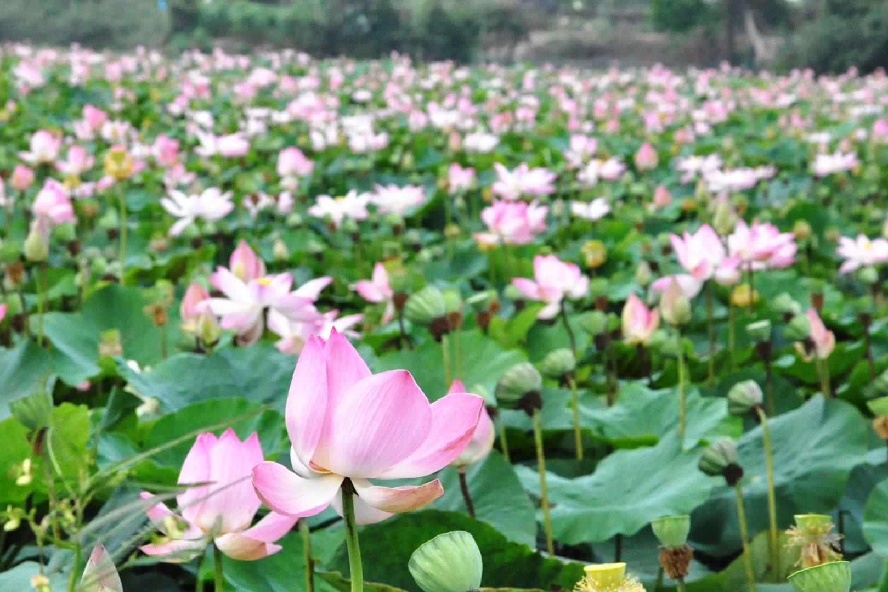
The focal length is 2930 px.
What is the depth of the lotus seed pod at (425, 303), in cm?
409.9
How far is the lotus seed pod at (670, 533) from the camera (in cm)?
312.5
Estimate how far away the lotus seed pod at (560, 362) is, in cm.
411.9
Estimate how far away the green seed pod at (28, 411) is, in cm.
330.4
